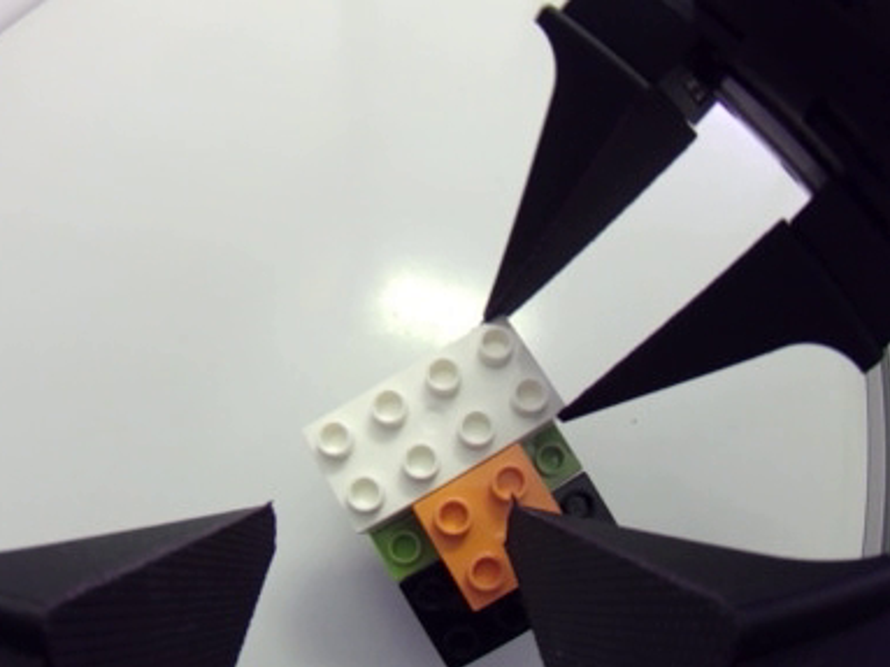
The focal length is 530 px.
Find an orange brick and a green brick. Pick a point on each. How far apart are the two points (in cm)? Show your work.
Orange brick: at (465, 510), depth ≈ 11.9 cm
Green brick: at (403, 544), depth ≈ 13.0 cm
Gap in the image plane ≈ 1.8 cm
Depth gap = 13.0 − 11.9 = 1.1 cm
Distance = √(gap in the image plane² + depth gap²) = √(1.8² + 1.1²) = 2.1 cm
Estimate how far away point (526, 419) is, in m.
0.129
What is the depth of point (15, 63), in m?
0.342
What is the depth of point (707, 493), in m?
0.201
